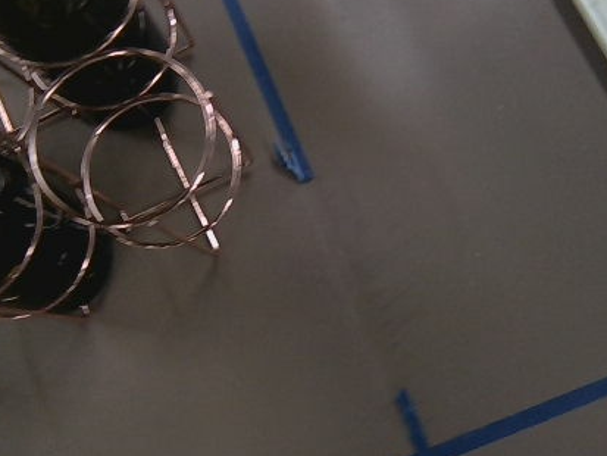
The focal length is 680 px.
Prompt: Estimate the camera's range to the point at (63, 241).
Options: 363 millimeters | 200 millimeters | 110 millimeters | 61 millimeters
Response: 363 millimeters

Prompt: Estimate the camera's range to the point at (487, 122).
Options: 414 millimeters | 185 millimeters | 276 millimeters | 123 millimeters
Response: 414 millimeters

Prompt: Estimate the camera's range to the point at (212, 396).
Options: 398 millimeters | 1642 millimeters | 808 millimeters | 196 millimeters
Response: 398 millimeters

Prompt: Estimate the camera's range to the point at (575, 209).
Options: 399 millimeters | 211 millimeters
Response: 399 millimeters

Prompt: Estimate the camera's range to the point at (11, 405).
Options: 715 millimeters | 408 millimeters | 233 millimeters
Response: 408 millimeters

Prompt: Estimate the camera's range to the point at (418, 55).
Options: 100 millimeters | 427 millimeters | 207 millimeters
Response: 427 millimeters

